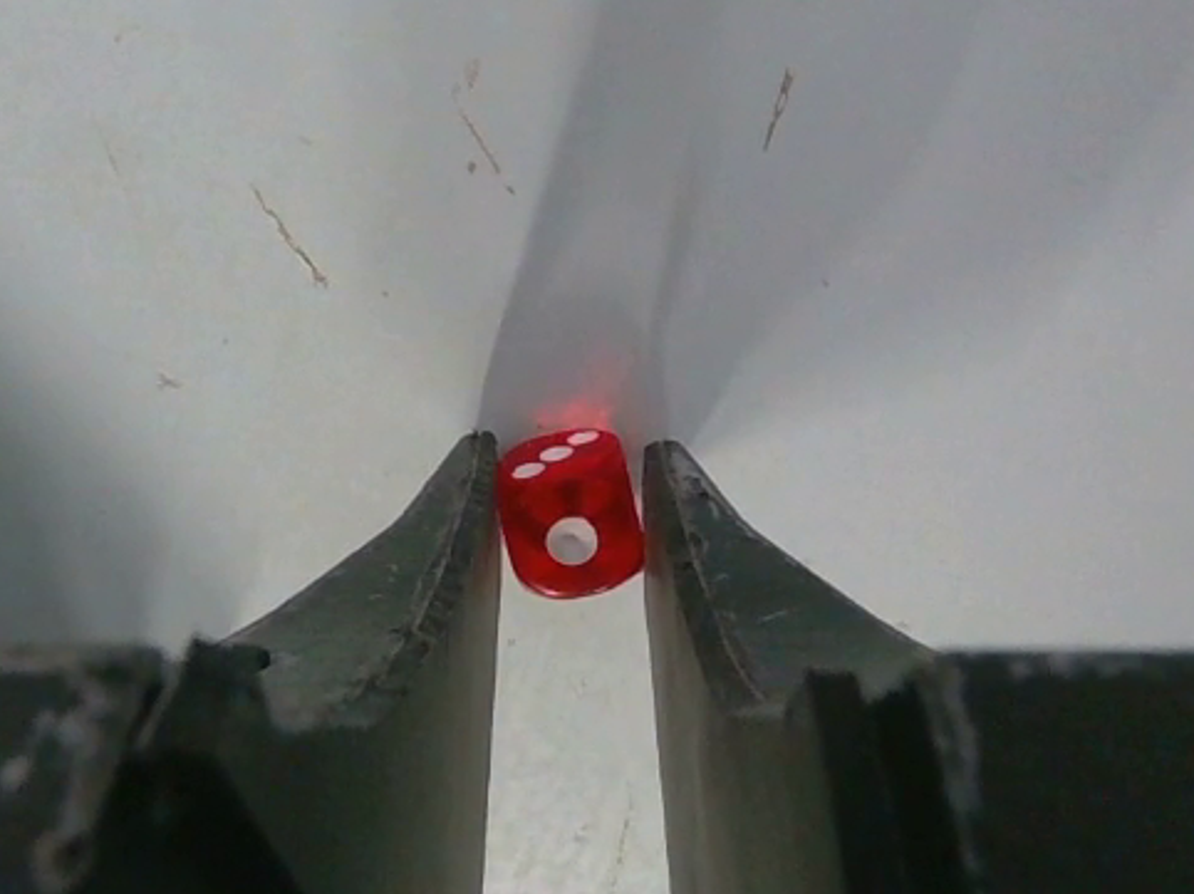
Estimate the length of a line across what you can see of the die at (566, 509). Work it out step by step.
Physical span ≈ 2.2 cm
Endpoints: (549, 433), (587, 595)
Span in pixels = √((587 − 549)² + (595 − 433)²) = 166 px
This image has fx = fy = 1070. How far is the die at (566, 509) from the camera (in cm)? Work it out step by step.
Distance = focal length × physical span ÷ span in pixels = 1070 × 2.2 ÷ 166 = 14.2 cm
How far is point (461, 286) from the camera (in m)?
0.144
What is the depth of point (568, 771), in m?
0.167
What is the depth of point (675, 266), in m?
0.145
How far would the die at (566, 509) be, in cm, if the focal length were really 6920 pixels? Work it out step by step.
Distance = focal length × physical span ÷ span in pixels = 6920 × 2.2 ÷ 166 = 91.7 cm
